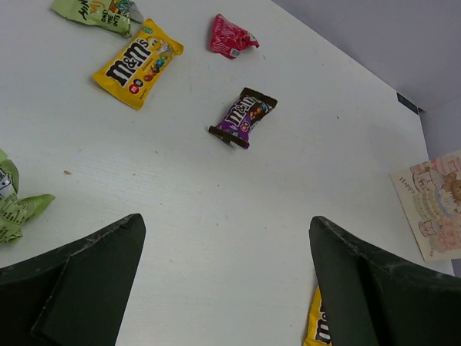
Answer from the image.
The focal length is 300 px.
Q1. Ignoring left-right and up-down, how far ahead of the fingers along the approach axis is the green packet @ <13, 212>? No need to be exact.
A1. Estimated 65 mm.

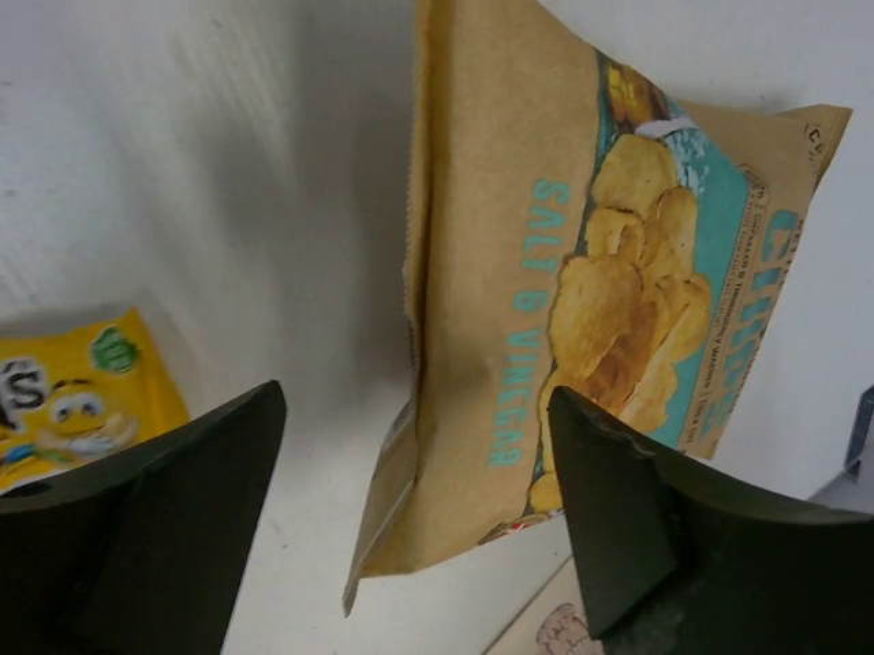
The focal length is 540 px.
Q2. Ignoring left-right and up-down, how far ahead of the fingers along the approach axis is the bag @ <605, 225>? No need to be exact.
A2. Estimated 49 mm.

